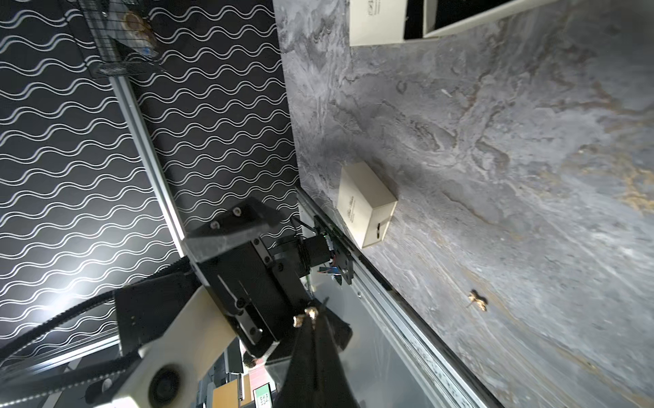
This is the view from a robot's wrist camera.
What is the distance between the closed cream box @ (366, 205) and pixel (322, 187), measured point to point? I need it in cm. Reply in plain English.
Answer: The real-world distance between the closed cream box @ (366, 205) and pixel (322, 187) is approximately 26.9 cm.
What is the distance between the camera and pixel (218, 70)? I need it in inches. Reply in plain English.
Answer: The estimated depth of pixel (218, 70) from the camera is 24.2 in.
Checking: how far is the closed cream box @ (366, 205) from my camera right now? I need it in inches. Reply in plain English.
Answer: From the viewpoint of this photo, the closed cream box @ (366, 205) is 10.8 in away.
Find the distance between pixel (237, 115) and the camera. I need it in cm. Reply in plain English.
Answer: The depth of pixel (237, 115) is 66.3 cm.
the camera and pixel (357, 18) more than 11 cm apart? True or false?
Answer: True
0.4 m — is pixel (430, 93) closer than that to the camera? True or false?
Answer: True
